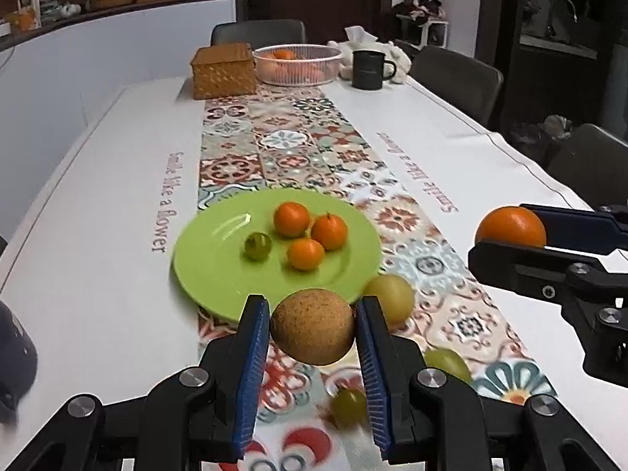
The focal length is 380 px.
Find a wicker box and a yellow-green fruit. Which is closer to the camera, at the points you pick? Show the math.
Wicker box: at (221, 70), depth ≈ 86.9 cm
Yellow-green fruit: at (396, 299), depth ≈ 31.2 cm
Depths: 31.2 < 86.9
Closer: yellow-green fruit
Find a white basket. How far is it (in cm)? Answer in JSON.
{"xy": [317, 64], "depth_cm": 94.2}
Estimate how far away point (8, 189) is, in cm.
101.6
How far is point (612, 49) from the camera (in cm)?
102.1
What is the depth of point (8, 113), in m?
1.012
